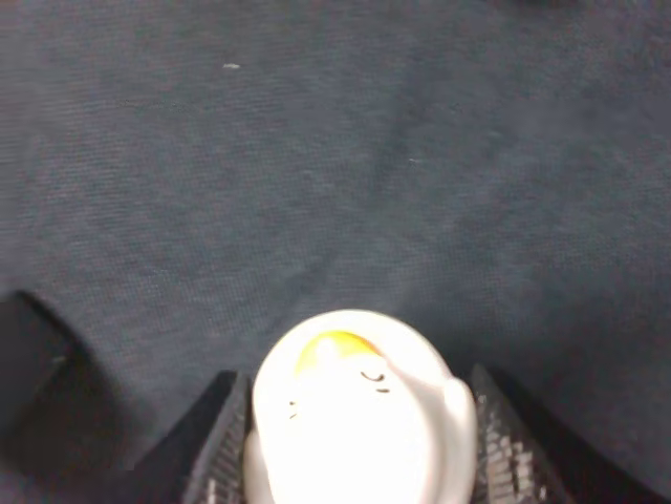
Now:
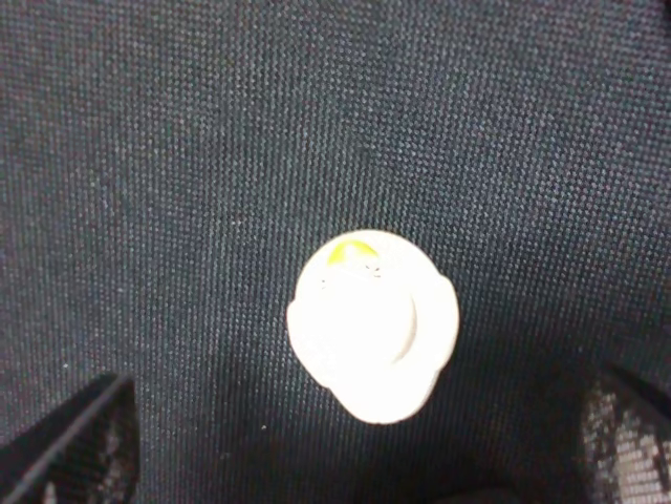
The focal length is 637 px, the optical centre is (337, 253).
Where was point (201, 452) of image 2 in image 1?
out of view
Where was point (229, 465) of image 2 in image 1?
out of view
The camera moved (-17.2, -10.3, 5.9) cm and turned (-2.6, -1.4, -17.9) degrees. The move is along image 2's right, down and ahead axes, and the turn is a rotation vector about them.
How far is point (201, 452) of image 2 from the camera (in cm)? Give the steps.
Match in image 1: out of view, so can't triangulate
Depth by eye ≈ 20.3 cm
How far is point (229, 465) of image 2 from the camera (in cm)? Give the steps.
Match in image 1: out of view, so can't triangulate
Depth by eye ≈ 20.4 cm
